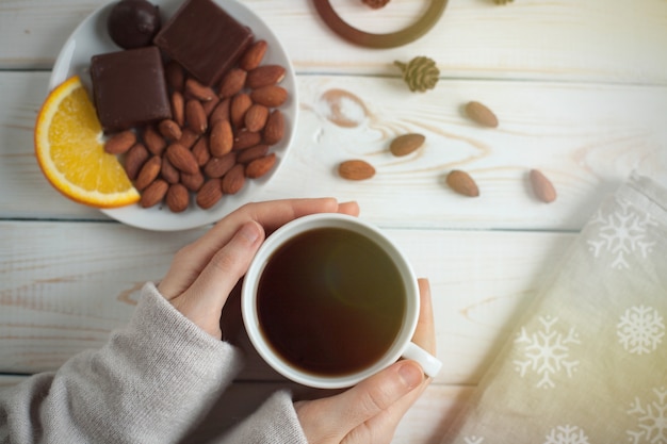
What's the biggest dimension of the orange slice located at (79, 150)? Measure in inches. Looks like 2.7 in.
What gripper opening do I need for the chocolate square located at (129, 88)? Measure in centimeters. roughly 4.0 cm
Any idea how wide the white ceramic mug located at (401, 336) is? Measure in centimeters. 7.8 cm, roughly.
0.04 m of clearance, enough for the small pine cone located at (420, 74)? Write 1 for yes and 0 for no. 1
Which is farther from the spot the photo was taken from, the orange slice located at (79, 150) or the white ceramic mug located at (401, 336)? The orange slice is more distant.
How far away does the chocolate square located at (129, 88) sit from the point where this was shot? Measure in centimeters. It's roughly 47.3 cm from the lens.
